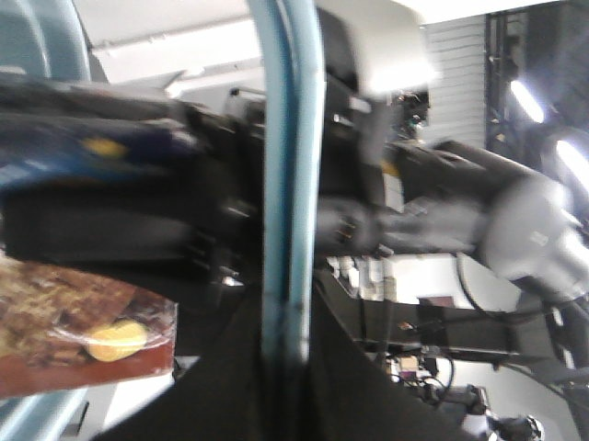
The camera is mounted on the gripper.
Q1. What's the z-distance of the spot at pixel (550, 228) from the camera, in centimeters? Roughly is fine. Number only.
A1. 28

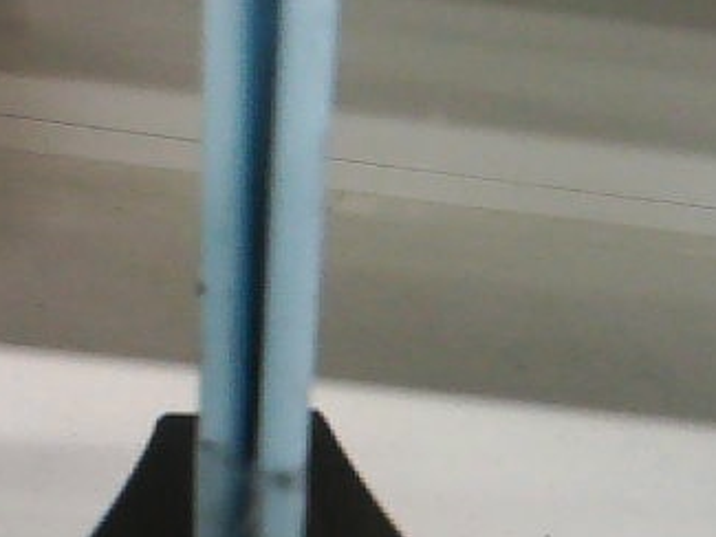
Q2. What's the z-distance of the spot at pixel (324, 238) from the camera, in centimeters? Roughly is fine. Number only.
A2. 58

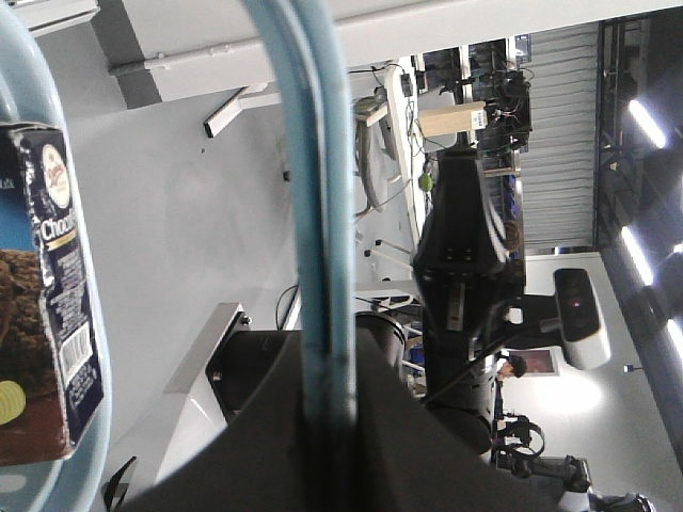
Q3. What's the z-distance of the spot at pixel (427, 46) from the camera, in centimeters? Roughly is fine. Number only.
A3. 131

